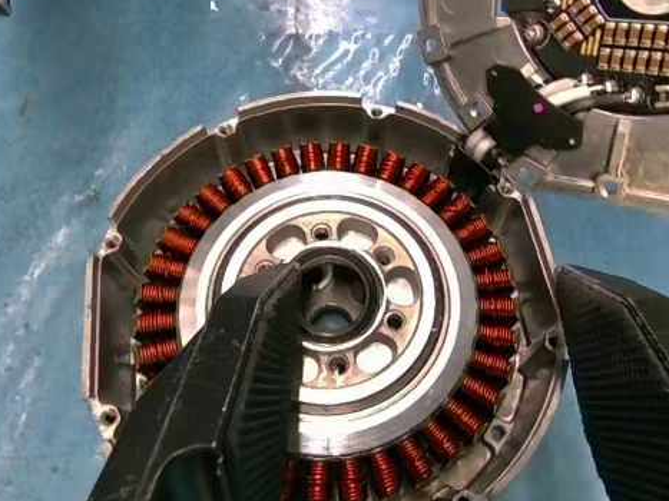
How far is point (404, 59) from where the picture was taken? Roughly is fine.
0.17 m

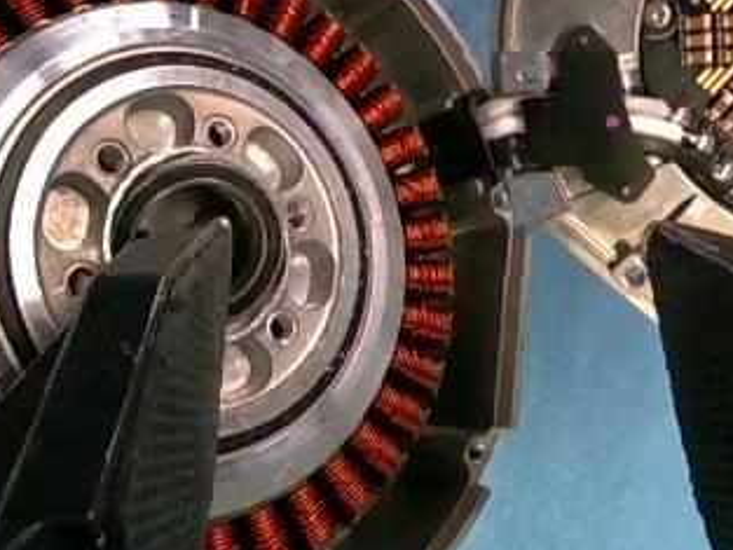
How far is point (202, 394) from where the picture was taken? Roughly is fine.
0.10 m

